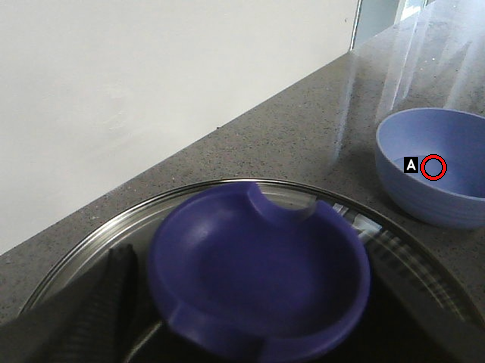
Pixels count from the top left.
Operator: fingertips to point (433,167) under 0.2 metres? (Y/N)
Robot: N
